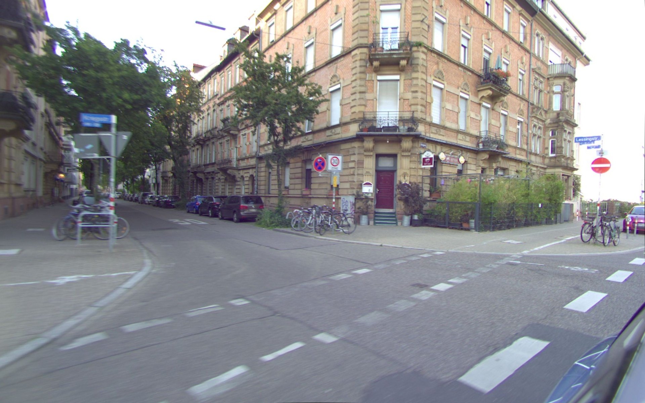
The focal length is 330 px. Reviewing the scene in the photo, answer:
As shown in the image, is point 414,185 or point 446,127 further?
point 446,127

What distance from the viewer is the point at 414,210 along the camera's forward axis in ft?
54.7

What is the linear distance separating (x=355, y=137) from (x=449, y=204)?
221 inches

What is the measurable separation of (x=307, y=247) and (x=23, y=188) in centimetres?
2315

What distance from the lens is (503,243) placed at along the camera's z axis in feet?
37.1

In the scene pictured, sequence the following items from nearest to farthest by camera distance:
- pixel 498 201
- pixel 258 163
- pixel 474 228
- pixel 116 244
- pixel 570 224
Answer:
pixel 116 244 → pixel 474 228 → pixel 498 201 → pixel 570 224 → pixel 258 163

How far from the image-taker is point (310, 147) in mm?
20814

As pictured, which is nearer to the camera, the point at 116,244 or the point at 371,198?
the point at 116,244

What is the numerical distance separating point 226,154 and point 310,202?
53.8 ft

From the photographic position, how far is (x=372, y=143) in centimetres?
1658

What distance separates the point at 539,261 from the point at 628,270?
161 centimetres

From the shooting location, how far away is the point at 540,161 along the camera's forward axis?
87.7 ft

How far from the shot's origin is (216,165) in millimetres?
36402

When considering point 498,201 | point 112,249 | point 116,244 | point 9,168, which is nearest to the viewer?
point 112,249

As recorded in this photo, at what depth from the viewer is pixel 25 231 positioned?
1231cm

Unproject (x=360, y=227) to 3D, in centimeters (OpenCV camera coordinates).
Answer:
(196, 134, 1551)

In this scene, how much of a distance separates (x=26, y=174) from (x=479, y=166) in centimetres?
3053

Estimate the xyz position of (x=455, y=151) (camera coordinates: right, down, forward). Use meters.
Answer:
(7.74, -2.49, 18.88)

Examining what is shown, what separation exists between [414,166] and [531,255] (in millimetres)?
8447

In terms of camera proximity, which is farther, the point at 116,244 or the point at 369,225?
the point at 369,225

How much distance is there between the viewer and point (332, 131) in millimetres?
18936

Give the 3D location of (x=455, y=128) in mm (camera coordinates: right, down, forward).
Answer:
(7751, -3762, 18880)

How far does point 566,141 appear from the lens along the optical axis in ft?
93.6
